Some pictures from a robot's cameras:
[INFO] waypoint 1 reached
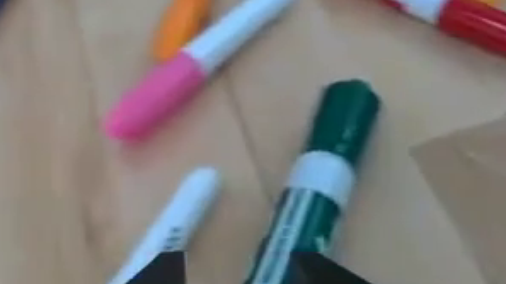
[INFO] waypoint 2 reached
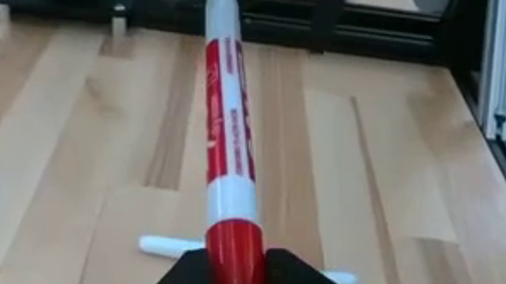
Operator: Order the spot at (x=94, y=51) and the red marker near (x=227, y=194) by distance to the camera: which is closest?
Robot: red marker near (x=227, y=194)
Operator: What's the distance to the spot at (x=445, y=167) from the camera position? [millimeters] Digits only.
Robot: 419
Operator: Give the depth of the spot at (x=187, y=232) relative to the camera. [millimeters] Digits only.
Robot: 323
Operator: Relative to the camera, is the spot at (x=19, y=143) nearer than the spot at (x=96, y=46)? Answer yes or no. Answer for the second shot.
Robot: yes
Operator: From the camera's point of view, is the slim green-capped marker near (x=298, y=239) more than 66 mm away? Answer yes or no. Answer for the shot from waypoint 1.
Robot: yes
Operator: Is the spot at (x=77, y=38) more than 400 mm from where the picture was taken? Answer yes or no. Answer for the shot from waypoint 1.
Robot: no
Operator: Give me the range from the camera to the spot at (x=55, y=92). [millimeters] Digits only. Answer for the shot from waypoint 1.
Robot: 196
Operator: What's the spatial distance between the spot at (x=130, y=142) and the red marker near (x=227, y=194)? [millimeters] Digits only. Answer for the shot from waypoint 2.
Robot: 285
